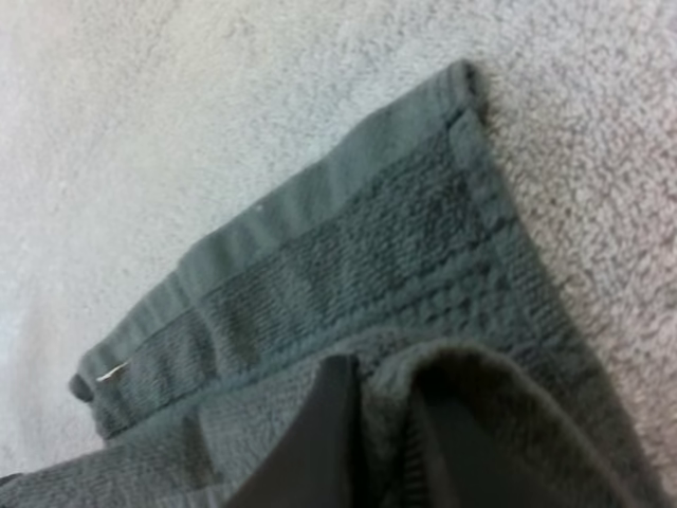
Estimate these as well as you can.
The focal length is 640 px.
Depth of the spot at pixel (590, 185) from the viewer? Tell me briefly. 13.4cm or so.
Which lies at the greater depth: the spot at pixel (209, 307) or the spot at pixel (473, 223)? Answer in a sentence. That's the spot at pixel (209, 307).
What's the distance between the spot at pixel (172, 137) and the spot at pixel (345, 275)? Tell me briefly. Straight line: 10.5cm.
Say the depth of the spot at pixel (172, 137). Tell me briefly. Roughly 25.1cm.
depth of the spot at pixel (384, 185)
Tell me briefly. Maybe 17.5cm.
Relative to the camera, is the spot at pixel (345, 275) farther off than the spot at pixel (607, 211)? Yes.
